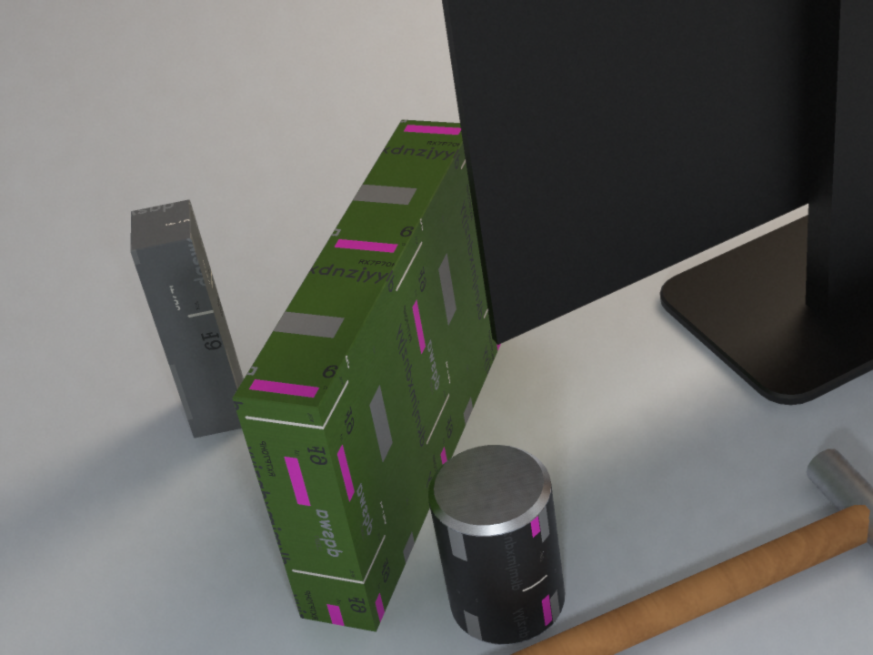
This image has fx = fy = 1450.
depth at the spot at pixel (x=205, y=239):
51.0 in
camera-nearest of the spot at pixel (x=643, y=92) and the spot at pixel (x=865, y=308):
The spot at pixel (x=643, y=92)
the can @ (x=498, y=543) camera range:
33.3 in
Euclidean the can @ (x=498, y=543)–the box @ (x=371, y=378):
4.9 in
